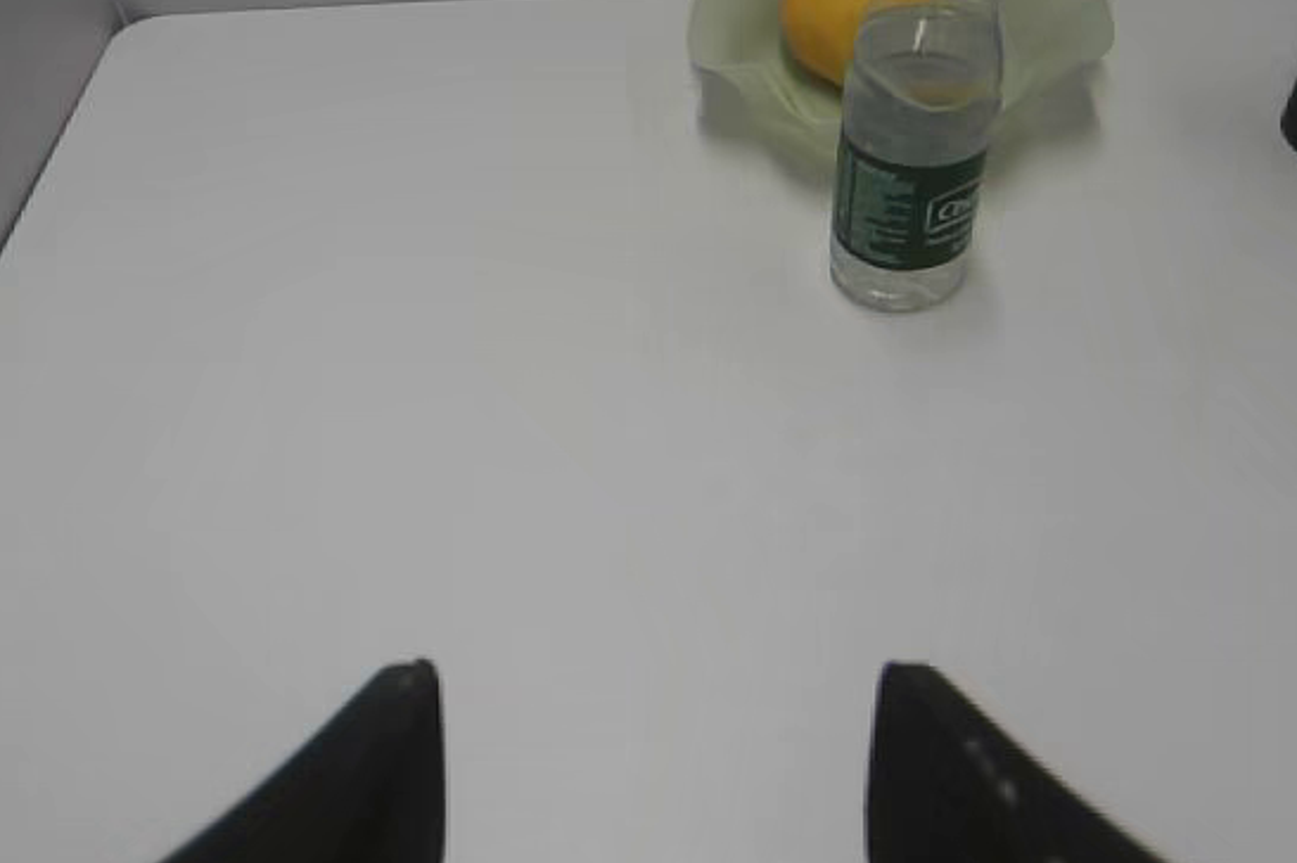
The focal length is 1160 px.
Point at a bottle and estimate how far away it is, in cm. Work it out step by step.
Location: (923, 74)
Edges: (845, 100), (996, 115)
Span in the image = √((996 - 845)² + (115 - 100)²) = 152 px
Actual span ≈ 5.6 cm
Distance = focal length × actual span / span in the image = 1160 × 5.6 / 152 = 42.7 cm
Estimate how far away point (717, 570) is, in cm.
41.8
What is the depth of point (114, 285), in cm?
54.2
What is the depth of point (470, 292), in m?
0.525
